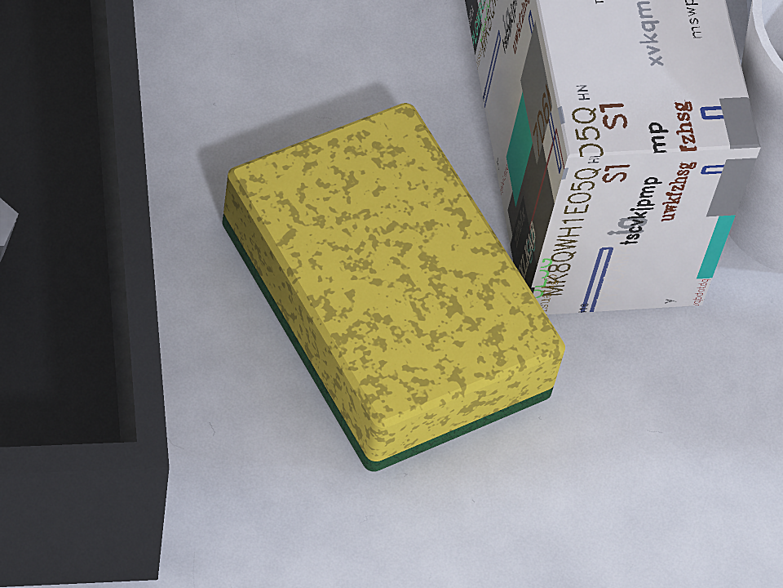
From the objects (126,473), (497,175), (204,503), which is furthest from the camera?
(497,175)

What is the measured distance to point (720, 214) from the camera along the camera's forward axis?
1012 millimetres

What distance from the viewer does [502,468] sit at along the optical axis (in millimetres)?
1020

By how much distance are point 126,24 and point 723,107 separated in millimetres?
196

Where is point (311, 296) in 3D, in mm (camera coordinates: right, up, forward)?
(-26, -1, 1009)

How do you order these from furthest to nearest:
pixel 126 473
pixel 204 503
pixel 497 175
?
pixel 497 175, pixel 204 503, pixel 126 473

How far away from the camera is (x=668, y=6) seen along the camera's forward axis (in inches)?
39.60

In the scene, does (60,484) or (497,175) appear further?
(497,175)

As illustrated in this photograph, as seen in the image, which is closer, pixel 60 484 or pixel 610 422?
pixel 60 484

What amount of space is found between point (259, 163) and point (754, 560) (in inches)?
8.30

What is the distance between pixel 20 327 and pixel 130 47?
102mm

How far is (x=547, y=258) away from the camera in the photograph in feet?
3.350

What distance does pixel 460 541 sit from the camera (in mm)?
1004

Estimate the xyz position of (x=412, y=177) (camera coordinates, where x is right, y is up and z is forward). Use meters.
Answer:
(0.007, 0.039, 1.038)

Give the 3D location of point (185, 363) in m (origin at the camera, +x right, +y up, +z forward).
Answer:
(-0.069, -0.023, 1.028)

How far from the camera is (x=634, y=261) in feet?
3.381

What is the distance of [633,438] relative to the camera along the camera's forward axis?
3.384 feet

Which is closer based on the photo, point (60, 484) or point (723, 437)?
point (60, 484)

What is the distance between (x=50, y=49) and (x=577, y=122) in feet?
0.695

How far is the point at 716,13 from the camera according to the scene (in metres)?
1.006

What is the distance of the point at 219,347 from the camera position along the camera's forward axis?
40.65 inches

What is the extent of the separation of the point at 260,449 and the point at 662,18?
0.193m

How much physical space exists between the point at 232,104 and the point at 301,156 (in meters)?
0.058
